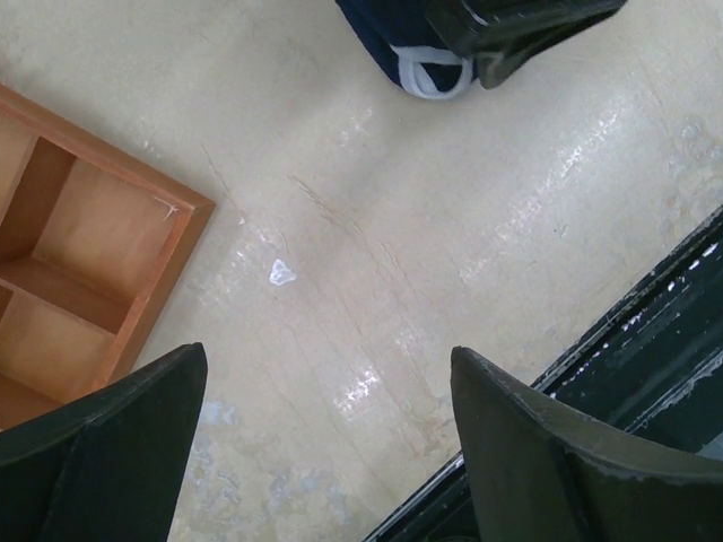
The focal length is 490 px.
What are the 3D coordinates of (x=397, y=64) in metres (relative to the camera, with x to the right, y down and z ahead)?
(0.021, -0.122, 0.288)

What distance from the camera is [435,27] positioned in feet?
0.572

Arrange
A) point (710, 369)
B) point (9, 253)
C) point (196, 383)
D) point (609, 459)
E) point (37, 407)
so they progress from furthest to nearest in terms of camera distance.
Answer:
point (710, 369) → point (37, 407) → point (9, 253) → point (196, 383) → point (609, 459)

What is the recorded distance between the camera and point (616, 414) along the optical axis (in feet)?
1.137

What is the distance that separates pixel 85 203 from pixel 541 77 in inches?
11.65

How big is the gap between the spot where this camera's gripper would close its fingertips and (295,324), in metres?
0.181

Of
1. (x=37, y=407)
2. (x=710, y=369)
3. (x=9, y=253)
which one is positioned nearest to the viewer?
(x=9, y=253)

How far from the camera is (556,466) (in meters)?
0.073

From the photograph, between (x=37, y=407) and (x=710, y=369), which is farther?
(x=710, y=369)

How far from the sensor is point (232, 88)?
0.295 m

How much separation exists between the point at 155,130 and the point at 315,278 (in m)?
0.135

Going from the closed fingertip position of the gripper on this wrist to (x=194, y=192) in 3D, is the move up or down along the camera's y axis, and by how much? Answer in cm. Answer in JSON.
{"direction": "up", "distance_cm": 7.4}

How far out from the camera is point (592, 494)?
0.205 ft

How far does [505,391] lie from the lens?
10.2cm

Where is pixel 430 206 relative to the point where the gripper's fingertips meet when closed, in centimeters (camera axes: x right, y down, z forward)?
(5.5, -6.7, 16.8)

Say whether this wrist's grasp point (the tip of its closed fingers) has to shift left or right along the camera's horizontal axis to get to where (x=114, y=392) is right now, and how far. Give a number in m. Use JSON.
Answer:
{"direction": "left", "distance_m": 0.041}

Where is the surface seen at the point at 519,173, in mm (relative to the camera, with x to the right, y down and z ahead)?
(101, -63, 315)

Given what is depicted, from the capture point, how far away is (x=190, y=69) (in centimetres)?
29.1

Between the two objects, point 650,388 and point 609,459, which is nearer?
point 609,459

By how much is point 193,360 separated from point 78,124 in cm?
23.6

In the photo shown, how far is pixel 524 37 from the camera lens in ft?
0.741

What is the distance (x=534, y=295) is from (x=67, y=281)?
30.4 cm

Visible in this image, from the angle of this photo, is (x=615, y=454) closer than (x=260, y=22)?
Yes

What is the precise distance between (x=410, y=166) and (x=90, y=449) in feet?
0.857

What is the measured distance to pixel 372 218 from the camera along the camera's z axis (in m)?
0.315

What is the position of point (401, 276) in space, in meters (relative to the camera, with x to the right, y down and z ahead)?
(0.026, 0.003, 0.323)

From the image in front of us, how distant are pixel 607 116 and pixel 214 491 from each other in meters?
0.370
